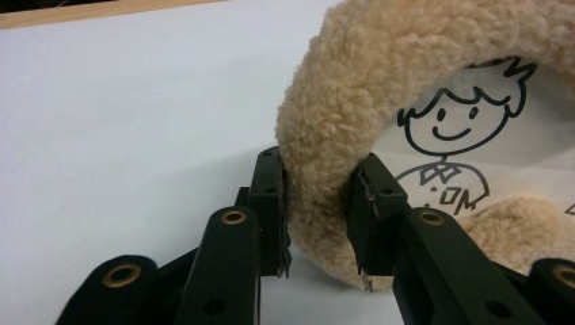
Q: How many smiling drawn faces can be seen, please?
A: There is one smiling drawn face.
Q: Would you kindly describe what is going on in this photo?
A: A black two-fingered gripper is closed around part of a fuzzy, tan, ring-shaped object on a white surface. A simple black line drawing of a smiling child is visible through the opening of the ring.
Q: how about the printed boy at (454, 127), is it farther than 27cm from the camera
Yes or no?
A: no
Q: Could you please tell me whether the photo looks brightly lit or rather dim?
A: Rather dim, with soft shadows.
Q: Depth reading at the spot at (251, 217)?
A: about 7.2cm
